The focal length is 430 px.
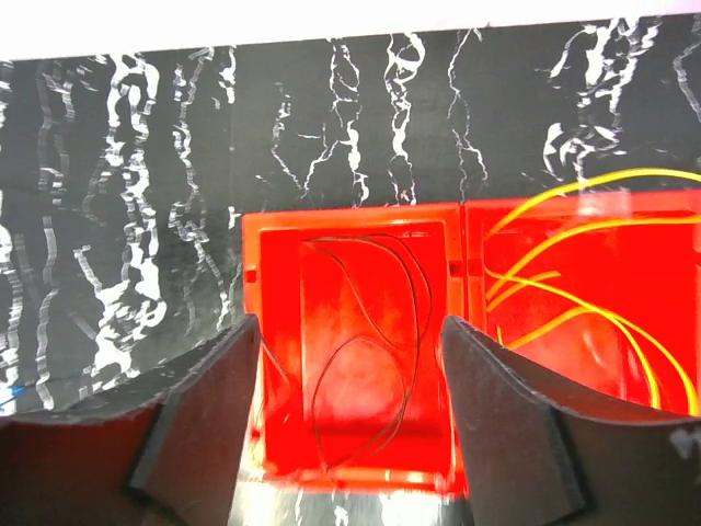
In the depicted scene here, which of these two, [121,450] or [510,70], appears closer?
[121,450]

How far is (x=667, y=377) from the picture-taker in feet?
0.756

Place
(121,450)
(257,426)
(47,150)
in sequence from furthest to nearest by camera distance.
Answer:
(47,150)
(257,426)
(121,450)

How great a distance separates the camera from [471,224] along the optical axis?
0.730ft

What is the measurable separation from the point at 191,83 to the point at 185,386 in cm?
30.8

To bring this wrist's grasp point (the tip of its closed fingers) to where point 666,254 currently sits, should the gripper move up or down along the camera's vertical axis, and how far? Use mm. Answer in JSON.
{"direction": "up", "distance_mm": 26}

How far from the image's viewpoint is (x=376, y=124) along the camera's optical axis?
30.9 cm

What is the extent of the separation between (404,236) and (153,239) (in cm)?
19.4

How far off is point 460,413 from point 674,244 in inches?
7.11

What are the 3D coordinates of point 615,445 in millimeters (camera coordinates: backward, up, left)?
(-50, -21, -31)

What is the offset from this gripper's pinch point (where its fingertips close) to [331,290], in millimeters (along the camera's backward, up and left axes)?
(-160, 3, 15)

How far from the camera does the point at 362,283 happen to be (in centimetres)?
30.6

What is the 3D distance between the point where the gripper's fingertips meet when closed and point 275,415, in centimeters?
13.2

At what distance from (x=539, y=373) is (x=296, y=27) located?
303 mm

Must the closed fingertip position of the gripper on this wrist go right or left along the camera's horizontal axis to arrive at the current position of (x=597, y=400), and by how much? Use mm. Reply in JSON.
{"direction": "right", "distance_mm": 45}

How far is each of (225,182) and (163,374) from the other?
0.834 feet

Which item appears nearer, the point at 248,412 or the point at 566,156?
the point at 248,412

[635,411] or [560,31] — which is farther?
[560,31]

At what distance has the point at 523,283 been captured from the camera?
29.0 cm

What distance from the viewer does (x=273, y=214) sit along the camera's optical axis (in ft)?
0.776

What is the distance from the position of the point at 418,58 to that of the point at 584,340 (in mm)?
226

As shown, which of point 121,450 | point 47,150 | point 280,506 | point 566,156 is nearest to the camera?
point 121,450

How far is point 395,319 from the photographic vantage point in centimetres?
30.3

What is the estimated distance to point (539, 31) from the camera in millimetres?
293

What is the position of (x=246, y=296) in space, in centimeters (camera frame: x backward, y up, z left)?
(-23.9, -1.6, 6.0)

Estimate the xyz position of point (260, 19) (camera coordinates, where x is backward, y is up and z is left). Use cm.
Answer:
(-30.4, 17.8, 6.8)

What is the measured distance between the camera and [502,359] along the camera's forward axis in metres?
0.099
